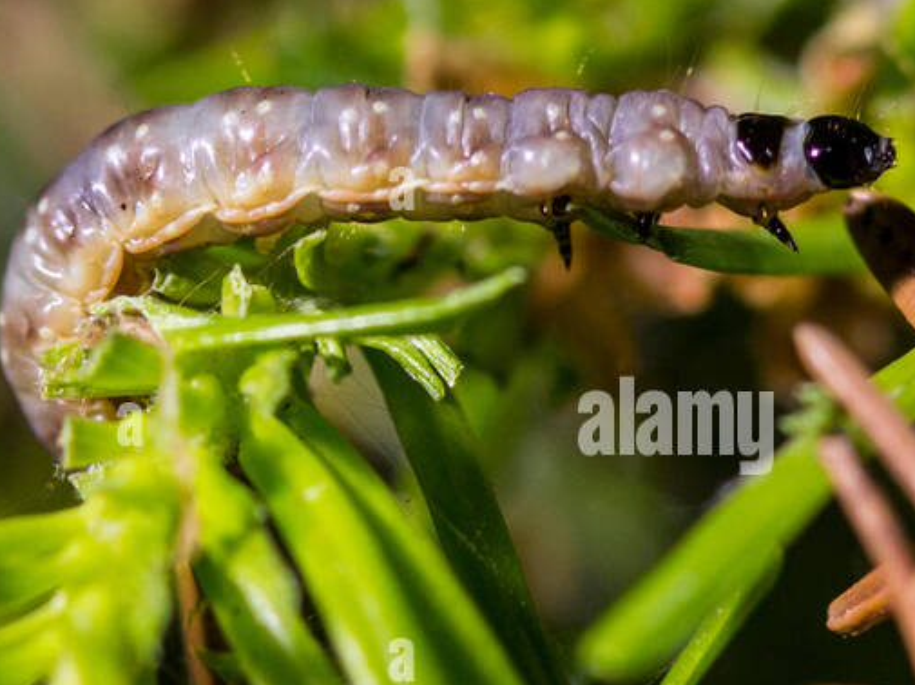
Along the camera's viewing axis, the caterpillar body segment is 41mm out.
